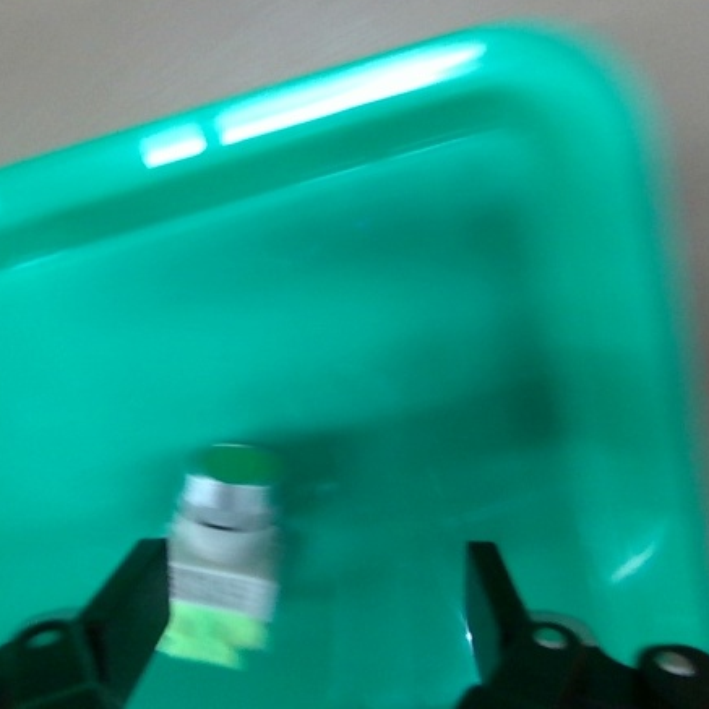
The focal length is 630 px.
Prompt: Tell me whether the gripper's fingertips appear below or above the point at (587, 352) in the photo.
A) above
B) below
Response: B

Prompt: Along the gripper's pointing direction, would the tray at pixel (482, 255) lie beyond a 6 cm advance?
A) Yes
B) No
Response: B

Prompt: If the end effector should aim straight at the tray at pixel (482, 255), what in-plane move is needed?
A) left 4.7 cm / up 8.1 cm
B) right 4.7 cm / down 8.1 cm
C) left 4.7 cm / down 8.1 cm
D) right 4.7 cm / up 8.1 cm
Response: D

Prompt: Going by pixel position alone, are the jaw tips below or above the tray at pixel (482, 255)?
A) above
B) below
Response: B

